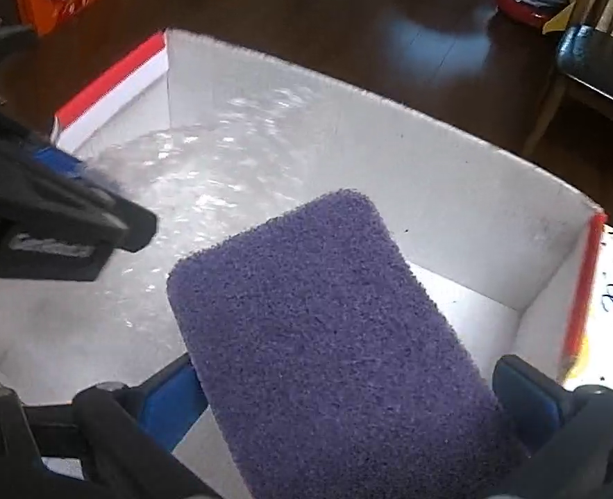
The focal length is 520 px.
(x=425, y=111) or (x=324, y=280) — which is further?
(x=425, y=111)

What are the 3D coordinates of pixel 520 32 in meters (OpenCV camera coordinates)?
(0.919, -0.954, 1.988)

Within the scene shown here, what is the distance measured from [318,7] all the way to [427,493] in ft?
6.805

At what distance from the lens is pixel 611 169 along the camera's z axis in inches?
58.22

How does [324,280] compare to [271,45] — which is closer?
[324,280]

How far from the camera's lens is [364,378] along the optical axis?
123mm

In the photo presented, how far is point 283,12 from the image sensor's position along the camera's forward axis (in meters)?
1.868

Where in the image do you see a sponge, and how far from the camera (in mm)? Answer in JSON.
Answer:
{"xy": [325, 351], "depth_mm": 127}

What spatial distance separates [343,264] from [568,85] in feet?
3.944

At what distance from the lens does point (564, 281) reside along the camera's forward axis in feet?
0.822

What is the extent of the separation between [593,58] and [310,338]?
4.472ft

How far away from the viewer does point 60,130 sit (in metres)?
0.240

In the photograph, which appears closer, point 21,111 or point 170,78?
point 170,78

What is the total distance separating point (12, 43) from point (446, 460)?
199.7 centimetres

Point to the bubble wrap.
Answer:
(200,177)

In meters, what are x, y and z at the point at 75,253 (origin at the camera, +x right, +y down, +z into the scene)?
(-0.062, 0.001, 0.128)

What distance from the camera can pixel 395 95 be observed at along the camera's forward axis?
1618 mm

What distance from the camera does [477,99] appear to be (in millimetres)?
1653

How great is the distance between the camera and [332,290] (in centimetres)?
13.6
